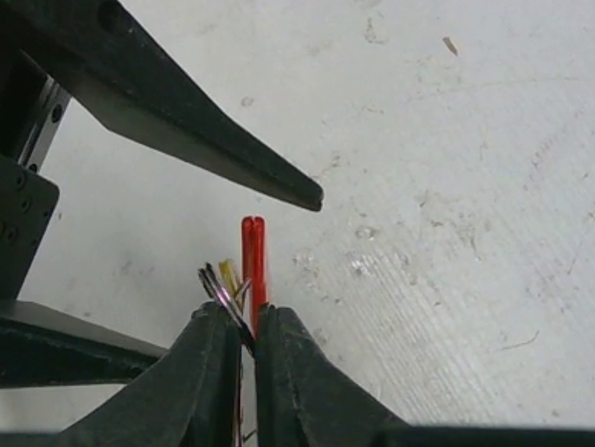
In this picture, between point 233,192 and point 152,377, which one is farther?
point 233,192

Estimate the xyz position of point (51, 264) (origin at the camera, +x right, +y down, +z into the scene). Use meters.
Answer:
(-0.129, 0.021, 0.339)

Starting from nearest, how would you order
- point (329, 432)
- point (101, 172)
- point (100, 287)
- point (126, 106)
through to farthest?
point (329, 432)
point (126, 106)
point (100, 287)
point (101, 172)

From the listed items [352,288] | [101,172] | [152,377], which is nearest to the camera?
[152,377]

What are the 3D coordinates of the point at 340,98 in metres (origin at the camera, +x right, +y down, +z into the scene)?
(0.022, -0.065, 0.350)

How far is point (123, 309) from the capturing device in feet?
1.06

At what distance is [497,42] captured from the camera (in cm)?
34.8

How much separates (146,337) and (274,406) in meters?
0.24

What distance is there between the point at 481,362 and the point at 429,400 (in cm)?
2.8

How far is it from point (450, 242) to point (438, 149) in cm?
4.9

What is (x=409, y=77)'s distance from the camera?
34.8cm

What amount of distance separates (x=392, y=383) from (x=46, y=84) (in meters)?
0.19

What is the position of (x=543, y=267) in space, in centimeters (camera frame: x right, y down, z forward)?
(10.8, 1.9, 29.9)

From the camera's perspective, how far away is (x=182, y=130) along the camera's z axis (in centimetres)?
16.5

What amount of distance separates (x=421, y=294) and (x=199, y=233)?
112 millimetres

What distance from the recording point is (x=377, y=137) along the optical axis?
338mm

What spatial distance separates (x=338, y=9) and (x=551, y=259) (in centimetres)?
17.7

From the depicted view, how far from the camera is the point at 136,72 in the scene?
6.09 inches

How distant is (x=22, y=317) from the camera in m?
0.16

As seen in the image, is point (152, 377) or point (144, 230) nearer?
point (152, 377)

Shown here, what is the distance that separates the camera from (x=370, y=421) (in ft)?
0.26

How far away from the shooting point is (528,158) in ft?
1.05

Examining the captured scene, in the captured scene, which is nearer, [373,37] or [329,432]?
[329,432]
